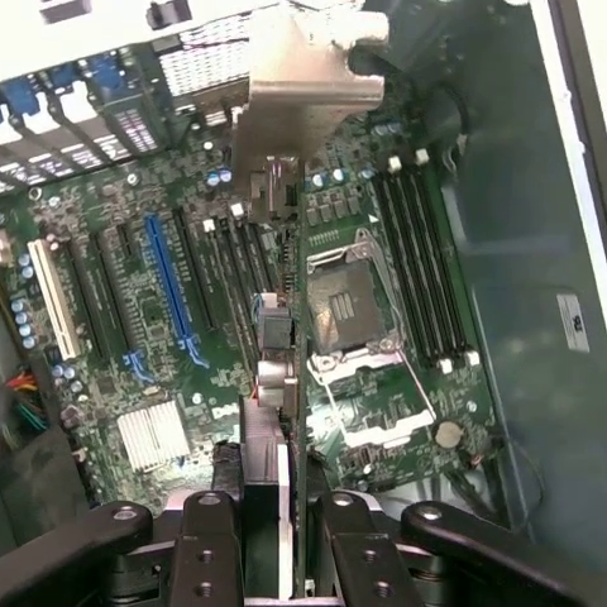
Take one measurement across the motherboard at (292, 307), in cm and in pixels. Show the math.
Actual span ≈ 30.5 cm
Edges: (50, 369), (458, 266)
Span in the image = √((458 − 50)² + (369 − 266)²) = 421 px
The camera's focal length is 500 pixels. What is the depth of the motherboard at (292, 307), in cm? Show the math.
Depth = focal length × actual span / span in the image = 500 × 30.5 / 421 = 36.2 cm
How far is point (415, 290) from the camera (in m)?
0.363
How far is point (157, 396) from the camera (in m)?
0.363
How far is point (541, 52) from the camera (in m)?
0.211
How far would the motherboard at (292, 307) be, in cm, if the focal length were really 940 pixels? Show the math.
Depth = focal length × actual span / span in the image = 940 × 30.5 / 421 = 68.1 cm
